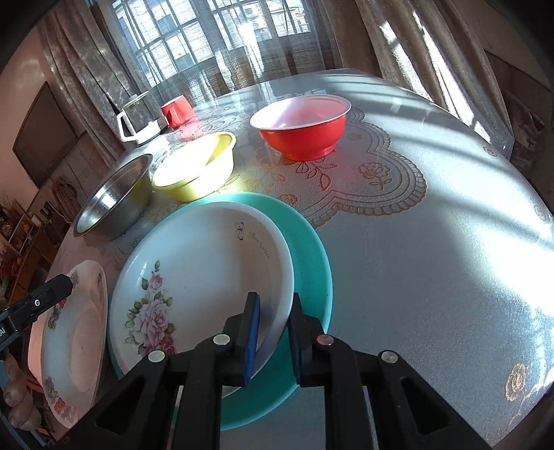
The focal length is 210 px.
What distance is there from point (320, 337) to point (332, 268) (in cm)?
7.0

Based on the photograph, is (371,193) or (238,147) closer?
(371,193)

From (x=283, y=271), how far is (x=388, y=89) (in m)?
0.516

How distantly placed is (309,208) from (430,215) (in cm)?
10.9

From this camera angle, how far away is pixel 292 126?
0.176 m

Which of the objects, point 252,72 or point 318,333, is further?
point 252,72

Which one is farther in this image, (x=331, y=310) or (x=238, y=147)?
(x=238, y=147)

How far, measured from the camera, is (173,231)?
6.80 inches

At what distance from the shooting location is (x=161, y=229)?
0.171 m

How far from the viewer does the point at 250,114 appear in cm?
39.4

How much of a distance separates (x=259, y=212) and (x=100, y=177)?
1.746m

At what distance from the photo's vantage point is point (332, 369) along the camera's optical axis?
6.2 centimetres

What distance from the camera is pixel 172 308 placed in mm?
151

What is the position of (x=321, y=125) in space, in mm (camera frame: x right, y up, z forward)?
(46, 108, 173)

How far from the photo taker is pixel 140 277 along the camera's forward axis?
0.533 feet

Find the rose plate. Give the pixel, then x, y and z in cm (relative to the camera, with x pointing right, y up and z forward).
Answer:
[204,273], at (-5.3, -2.5, 16.0)

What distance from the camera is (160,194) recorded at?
28.5 centimetres

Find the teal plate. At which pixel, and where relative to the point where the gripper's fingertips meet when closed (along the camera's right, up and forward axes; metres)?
(312,263), offset (0.024, 0.023, 0.005)

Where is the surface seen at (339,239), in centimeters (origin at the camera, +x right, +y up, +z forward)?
(5.0, 0.2, 15.5)
